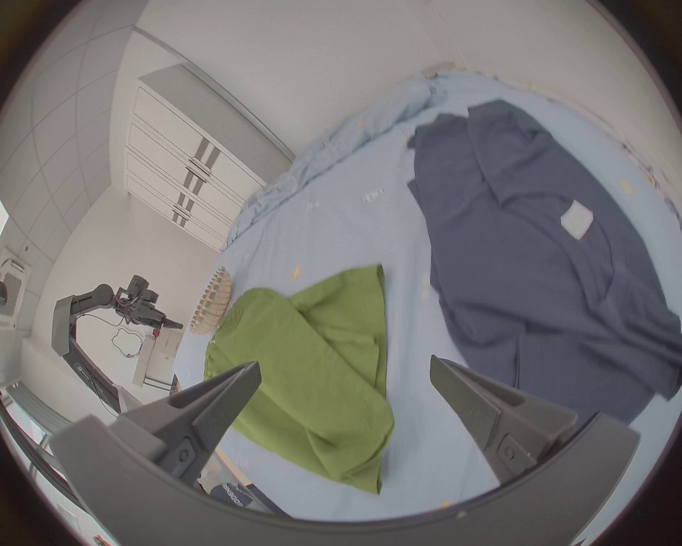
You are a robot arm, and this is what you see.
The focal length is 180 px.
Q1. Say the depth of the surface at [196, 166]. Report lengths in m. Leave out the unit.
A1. 1.199

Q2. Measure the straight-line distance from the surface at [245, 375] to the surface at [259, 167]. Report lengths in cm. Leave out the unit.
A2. 166.9

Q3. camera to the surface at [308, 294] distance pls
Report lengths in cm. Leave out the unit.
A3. 29.1

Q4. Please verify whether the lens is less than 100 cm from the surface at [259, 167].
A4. No.

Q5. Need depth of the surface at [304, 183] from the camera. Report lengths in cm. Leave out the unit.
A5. 70.5

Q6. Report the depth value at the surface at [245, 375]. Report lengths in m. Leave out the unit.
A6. 0.076

